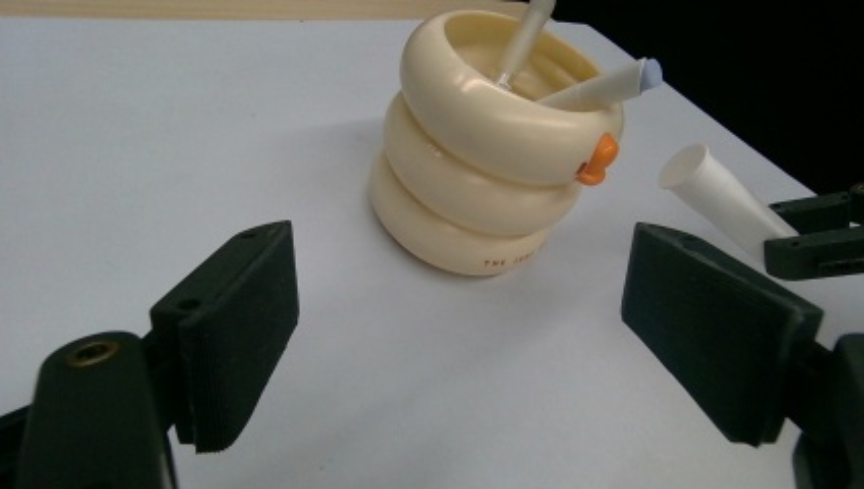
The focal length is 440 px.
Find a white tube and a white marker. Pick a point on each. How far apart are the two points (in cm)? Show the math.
White tube: at (697, 178), depth ~ 20.7 cm
White marker: at (616, 86), depth ~ 16.5 cm
Difference across the image ~ 6.3 cm
Depth difference = 20.7 - 16.5 = 4.2 cm
Straight-line distance = sqrt(difference across the image**2 + depth difference**2) = sqrt(6.3**2 + 4.2**2) = 7.6 cm
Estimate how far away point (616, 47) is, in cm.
53.2
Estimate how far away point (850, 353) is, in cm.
6.3
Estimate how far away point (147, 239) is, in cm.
18.9
